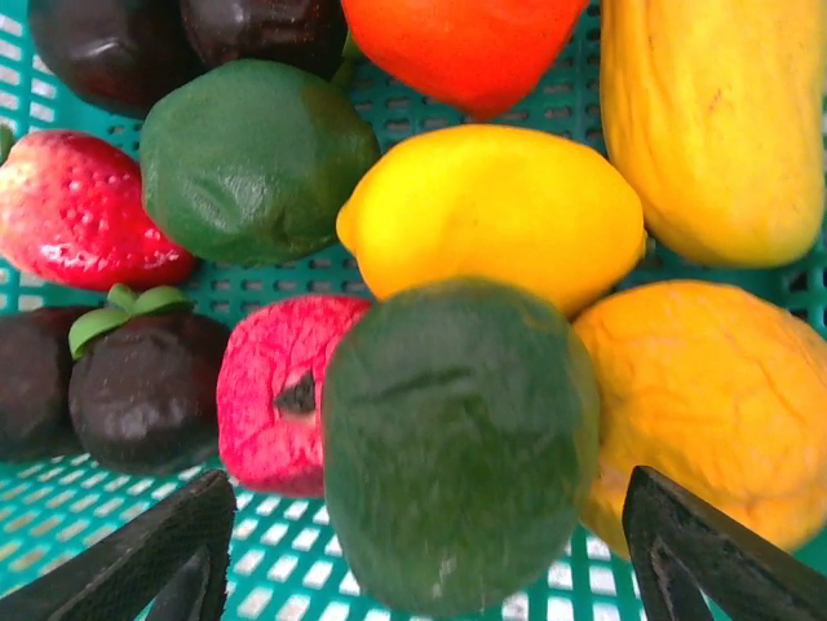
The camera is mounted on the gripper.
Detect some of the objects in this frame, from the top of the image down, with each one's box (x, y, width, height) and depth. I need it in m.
green plastic basket: [0, 0, 827, 621]; 0.139 m
yellow papaya: [601, 0, 226, 268]; 0.121 m
orange-red toy fruit: [342, 0, 246, 122]; 0.136 m
yellow papaya: [337, 124, 309, 192]; 0.126 m
dark green avocado: [322, 278, 278, 339]; 0.085 m
yellow papaya: [574, 279, 253, 279]; 0.102 m
red toy apple: [217, 294, 154, 203]; 0.138 m

